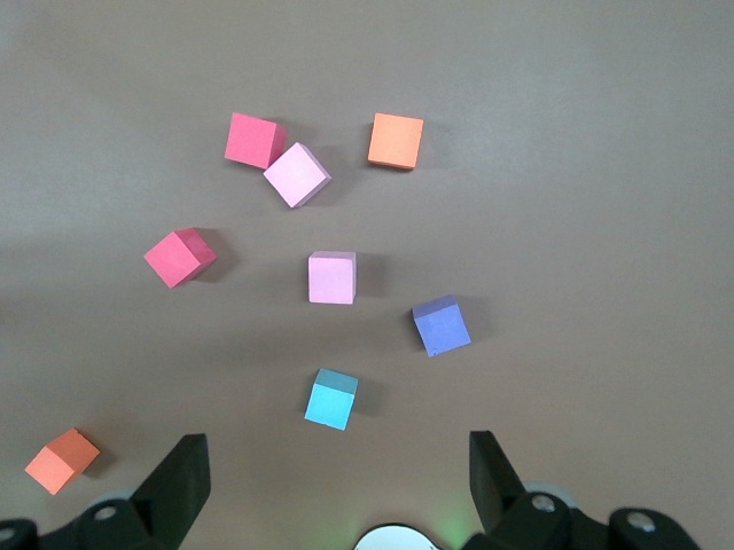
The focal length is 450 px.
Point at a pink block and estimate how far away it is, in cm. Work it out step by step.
Position in the image: (256, 142)
Endpoints: (228, 135), (283, 148)
Apparent size = √((283 − 228)² + (148 − 135)²) = 57 px
True size ≈ 7.2 cm
Distance = focal length × true size / apparent size = 450 × 7.2 / 57 = 56.8 cm
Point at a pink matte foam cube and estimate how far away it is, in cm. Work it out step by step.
Position in the image: (181, 254)
Endpoints: (159, 274), (202, 239)
Apparent size = √((202 − 159)² + (274 − 239)²) = 55 px
True size ≈ 7.9 cm
Distance = focal length × true size / apparent size = 450 × 7.9 / 55 = 64.6 cm
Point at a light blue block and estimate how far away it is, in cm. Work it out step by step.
Position in the image: (335, 389)
Endpoints: (324, 424), (339, 374)
Apparent size = √((339 − 324)² + (424 − 374)²) = 52 px
True size ≈ 7.5 cm
Distance = focal length × true size / apparent size = 450 × 7.5 / 52 = 64.9 cm
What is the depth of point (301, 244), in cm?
65.9
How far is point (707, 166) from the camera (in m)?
0.594
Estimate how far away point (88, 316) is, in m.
0.705
